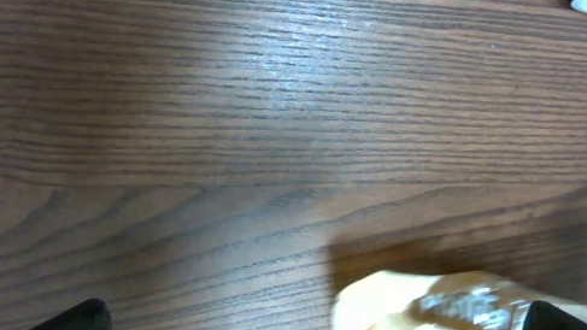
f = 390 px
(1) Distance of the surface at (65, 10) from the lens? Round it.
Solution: Approx. 16 cm.
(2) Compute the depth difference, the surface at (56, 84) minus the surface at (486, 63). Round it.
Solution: Approx. -3 cm.
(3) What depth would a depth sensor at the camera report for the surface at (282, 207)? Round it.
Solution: Approx. 20 cm.
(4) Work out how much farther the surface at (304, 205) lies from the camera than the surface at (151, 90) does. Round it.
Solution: Approx. 3 cm.
